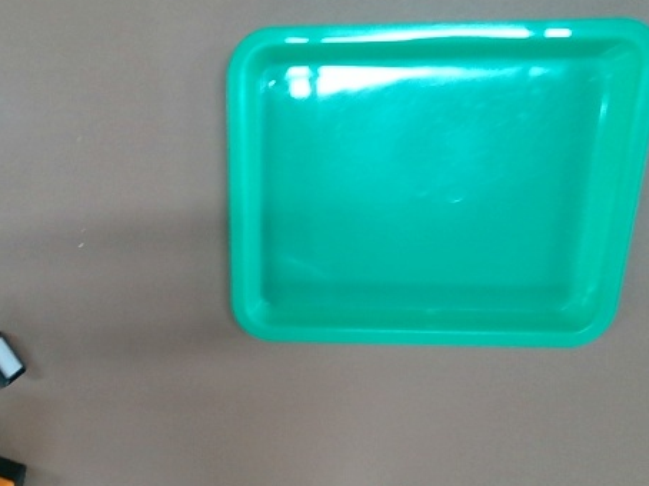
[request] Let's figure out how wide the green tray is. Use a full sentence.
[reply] The physical width of the green tray comes out to 33.3 centimeters.
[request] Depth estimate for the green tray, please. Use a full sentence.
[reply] Relative to the camera, the green tray sits at a depth of 47.4 centimeters.
